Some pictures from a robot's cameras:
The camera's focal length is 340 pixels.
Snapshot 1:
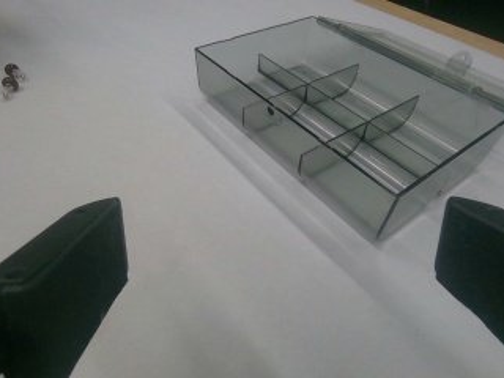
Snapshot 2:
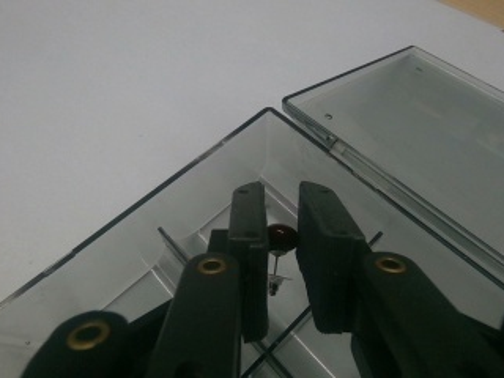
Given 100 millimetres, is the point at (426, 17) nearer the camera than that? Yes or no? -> no
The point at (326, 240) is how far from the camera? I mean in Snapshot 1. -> 194 millimetres
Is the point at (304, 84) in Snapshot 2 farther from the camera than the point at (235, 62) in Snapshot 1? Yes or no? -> no
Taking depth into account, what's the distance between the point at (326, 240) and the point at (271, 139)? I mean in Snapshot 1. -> 77 millimetres
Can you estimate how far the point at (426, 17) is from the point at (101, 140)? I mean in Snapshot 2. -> 226 millimetres
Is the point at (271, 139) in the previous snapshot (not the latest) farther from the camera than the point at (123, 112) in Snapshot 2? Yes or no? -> yes
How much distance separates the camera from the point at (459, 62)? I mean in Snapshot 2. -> 210 millimetres
